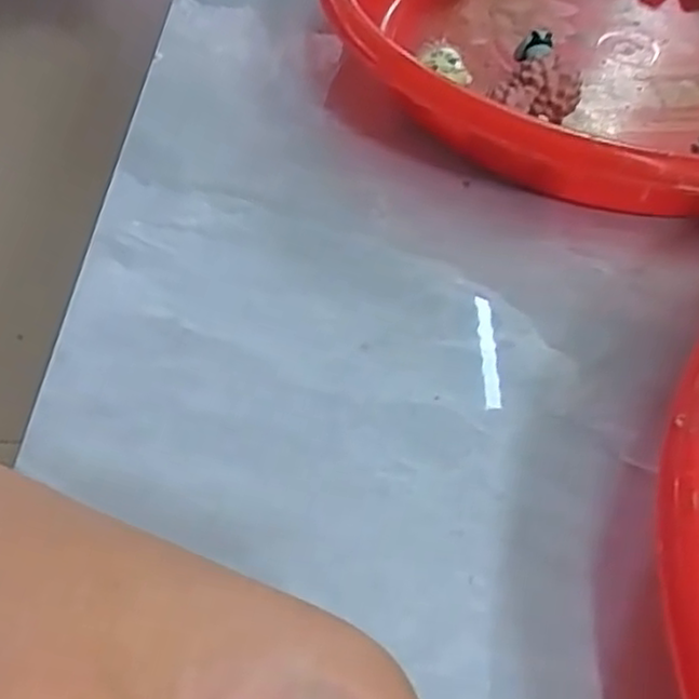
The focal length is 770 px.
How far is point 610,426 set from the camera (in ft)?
0.54

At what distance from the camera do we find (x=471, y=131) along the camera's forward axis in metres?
0.20

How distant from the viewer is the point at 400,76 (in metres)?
0.21

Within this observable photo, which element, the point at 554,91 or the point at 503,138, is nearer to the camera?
the point at 503,138

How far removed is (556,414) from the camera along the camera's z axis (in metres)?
0.17

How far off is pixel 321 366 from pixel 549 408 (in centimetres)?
5.2

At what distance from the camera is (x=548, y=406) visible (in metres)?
0.17

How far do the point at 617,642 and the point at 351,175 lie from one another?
0.14 metres

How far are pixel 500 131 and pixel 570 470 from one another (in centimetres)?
8.9

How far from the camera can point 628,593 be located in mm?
138

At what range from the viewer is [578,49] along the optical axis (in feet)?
0.87

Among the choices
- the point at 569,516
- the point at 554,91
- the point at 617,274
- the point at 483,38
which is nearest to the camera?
the point at 569,516

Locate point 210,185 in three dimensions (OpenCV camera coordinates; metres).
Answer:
(-0.038, -0.046, 0.221)

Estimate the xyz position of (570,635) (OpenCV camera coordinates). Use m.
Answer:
(0.040, 0.052, 0.135)

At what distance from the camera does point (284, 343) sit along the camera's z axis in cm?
18.2

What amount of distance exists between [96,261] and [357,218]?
6.7 centimetres

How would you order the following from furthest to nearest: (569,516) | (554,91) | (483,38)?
(483,38)
(554,91)
(569,516)

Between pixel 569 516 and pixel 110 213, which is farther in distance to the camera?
pixel 110 213

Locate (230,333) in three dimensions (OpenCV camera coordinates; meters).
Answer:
(-0.028, -0.004, 0.185)

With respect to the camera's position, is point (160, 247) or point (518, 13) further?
point (518, 13)

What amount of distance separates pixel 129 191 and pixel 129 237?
17mm

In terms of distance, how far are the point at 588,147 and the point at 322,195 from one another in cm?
7.3

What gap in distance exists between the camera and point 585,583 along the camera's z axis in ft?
0.46
